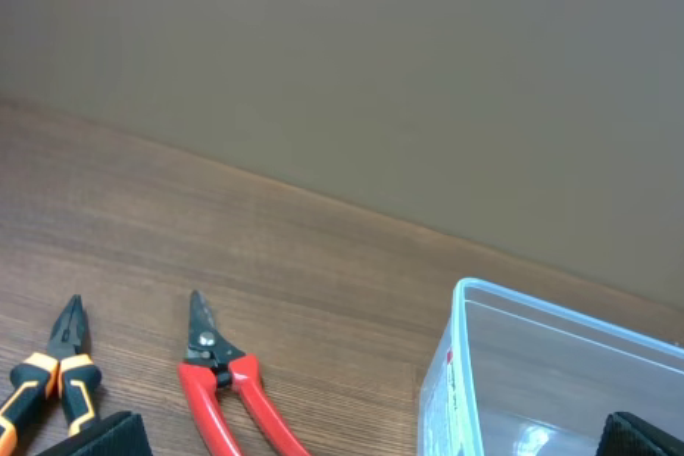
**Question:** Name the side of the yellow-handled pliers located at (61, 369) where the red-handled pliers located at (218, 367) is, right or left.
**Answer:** right

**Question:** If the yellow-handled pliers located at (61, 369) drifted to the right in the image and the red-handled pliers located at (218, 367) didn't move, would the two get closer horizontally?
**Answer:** yes

